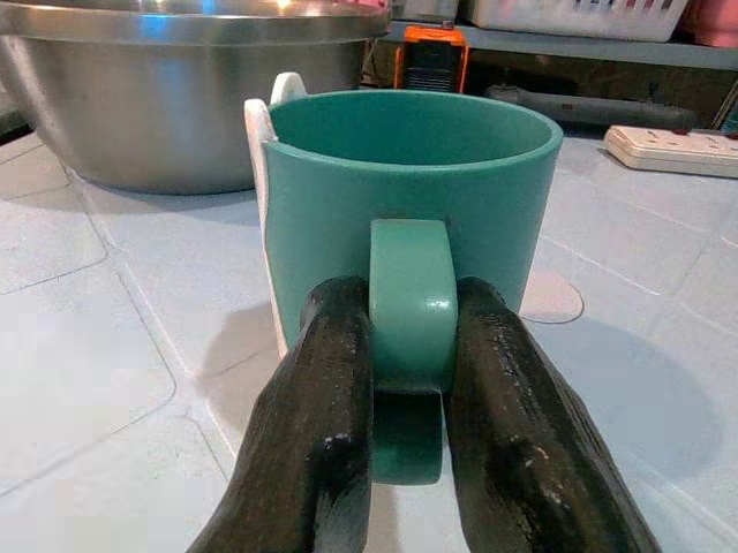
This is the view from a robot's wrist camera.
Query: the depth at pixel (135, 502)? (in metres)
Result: 0.125m
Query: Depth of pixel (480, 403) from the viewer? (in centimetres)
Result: 6.4cm
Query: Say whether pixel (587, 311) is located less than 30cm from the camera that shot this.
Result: Yes
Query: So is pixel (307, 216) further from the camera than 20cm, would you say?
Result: No
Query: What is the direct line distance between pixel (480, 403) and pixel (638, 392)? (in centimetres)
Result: 14.4cm
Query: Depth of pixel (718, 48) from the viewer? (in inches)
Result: 18.9in
